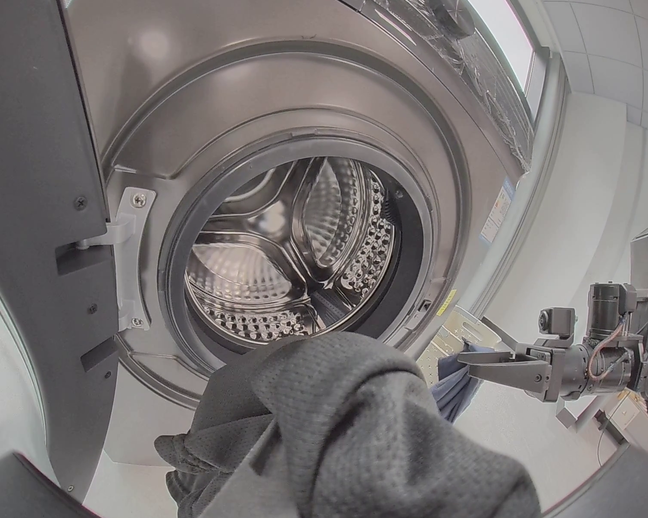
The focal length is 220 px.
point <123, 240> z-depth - 4.8 in
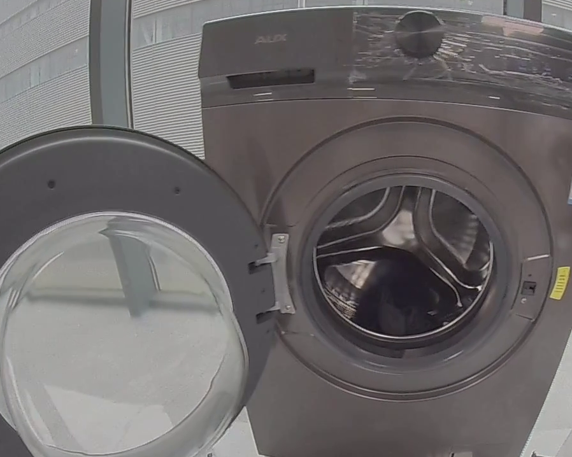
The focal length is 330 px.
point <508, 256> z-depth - 15.8 in
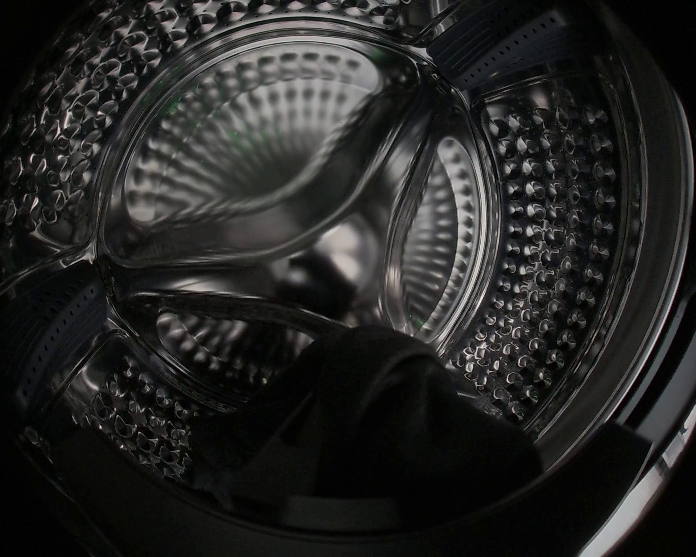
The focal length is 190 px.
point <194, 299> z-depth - 5.6 in
